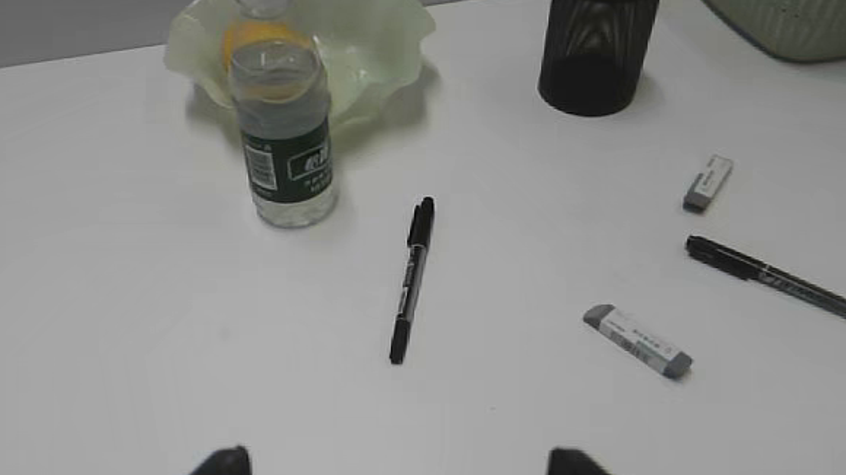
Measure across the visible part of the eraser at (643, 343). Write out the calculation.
Real size ≈ 6.5 cm
Endpoints: (591, 308), (686, 373)
Size in the image = sqrt((686 - 591)^2 + (373 - 308)^2) = 115 px
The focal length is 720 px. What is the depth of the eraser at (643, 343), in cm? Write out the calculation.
Depth = focal length * real size / size in the image = 720 * 6.5 / 115 = 40.7 cm
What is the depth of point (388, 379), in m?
0.417
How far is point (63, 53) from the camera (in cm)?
65.3
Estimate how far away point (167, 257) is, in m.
0.488
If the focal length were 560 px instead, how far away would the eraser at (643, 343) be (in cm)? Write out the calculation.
Depth = focal length * real size / size in the image = 560 * 6.5 / 115 = 31.7 cm
